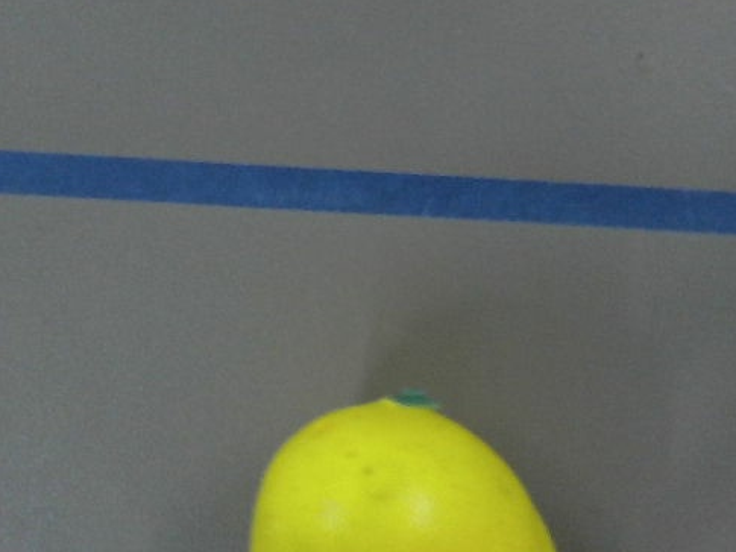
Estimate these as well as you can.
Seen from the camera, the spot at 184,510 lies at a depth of 16.8 cm.
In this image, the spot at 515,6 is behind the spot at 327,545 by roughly 2.8 cm.
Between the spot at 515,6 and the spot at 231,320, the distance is 9.5 cm.
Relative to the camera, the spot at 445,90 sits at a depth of 15.8 cm.
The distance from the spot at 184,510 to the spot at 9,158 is 9.1 cm.
